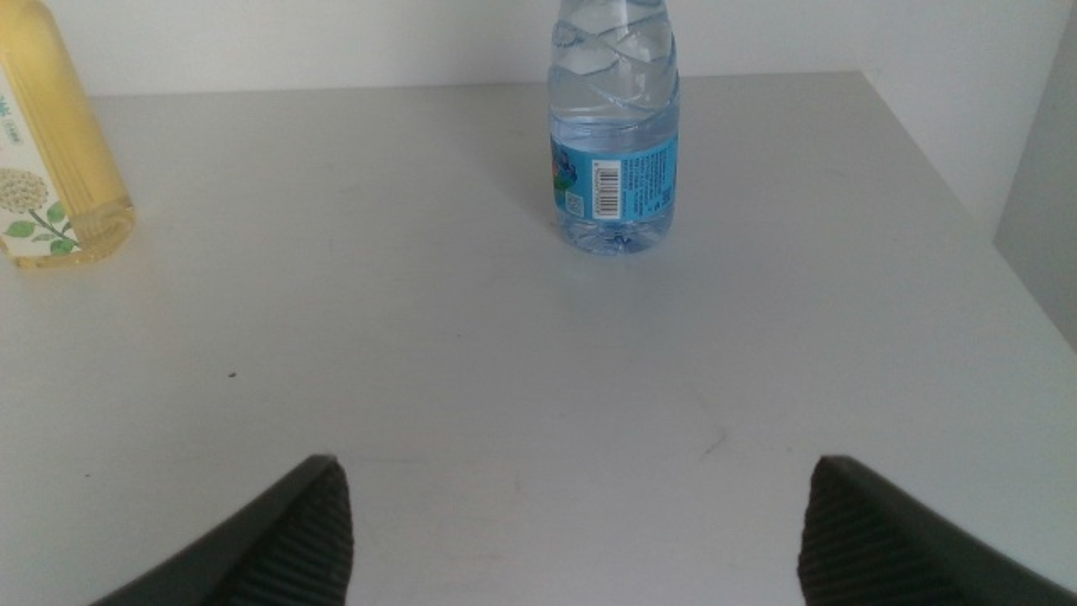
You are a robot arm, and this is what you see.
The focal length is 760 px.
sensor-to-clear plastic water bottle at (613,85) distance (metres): 0.358
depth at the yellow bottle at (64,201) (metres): 0.411
